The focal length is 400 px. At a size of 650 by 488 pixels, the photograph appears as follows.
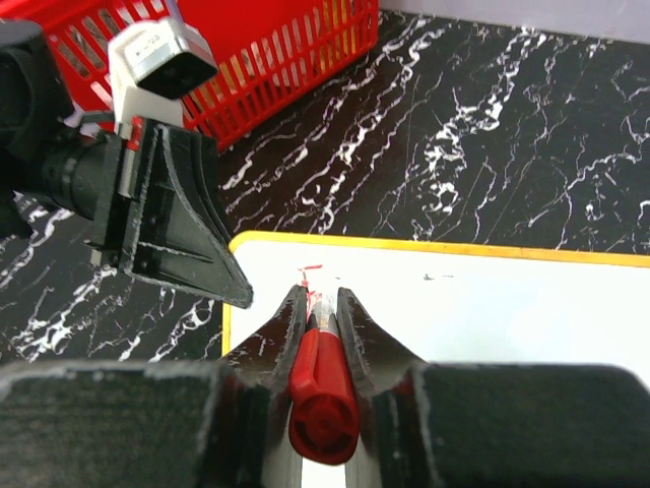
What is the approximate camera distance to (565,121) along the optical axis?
0.44 meters

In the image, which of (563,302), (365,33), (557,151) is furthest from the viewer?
(365,33)

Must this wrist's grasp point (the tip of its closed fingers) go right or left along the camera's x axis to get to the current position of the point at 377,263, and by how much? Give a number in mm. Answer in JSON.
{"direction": "right", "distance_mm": 29}

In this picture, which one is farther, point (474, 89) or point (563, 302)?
point (474, 89)

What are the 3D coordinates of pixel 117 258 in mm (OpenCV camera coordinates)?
(-137, 7, 255)

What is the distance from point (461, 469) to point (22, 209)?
68.0 centimetres

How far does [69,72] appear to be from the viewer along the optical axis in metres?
0.35

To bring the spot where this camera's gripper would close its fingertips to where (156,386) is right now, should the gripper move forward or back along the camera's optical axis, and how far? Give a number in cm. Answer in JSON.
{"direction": "back", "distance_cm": 11.6}

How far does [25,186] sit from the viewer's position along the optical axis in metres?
0.28

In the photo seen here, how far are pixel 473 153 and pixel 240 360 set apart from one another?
1.395ft

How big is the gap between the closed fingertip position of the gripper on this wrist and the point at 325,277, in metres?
0.09

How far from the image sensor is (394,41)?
599 millimetres

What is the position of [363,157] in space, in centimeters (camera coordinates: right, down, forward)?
(4.1, -10.9, 47.5)

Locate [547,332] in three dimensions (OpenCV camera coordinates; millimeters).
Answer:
(113, 44, 204)

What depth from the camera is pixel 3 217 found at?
25.7 cm

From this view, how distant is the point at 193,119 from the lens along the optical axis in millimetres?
467

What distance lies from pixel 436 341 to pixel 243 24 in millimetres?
393

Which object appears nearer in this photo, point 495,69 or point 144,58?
point 144,58

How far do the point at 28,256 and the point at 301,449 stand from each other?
0.56m

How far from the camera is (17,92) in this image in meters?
0.24

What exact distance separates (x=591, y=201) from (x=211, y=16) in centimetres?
42.0

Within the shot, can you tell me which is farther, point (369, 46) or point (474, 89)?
point (369, 46)

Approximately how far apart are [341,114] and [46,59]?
34.8cm

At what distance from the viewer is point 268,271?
250 millimetres

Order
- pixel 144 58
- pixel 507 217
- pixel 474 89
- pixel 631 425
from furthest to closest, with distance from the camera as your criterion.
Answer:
1. pixel 474 89
2. pixel 507 217
3. pixel 144 58
4. pixel 631 425

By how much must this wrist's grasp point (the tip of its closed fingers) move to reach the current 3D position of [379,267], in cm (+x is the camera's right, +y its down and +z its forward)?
(3.0, -0.8, 7.8)

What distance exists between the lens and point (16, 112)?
0.24m
